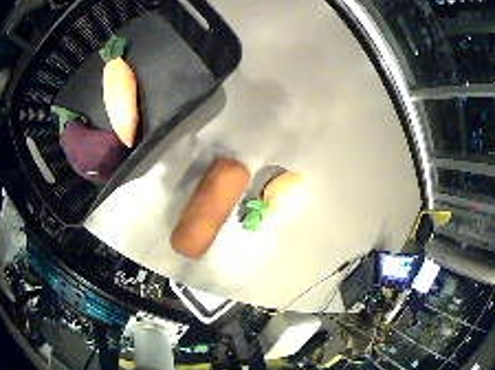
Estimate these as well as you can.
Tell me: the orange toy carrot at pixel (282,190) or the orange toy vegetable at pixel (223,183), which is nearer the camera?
The orange toy vegetable
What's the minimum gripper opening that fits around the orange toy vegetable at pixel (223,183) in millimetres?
Roughly 74 millimetres
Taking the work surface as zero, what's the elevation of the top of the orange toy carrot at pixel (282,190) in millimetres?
Roughly 84 millimetres
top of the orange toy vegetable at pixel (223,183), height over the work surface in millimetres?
Roughly 80 millimetres
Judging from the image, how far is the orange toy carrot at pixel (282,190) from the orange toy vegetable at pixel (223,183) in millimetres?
Roughly 120 millimetres
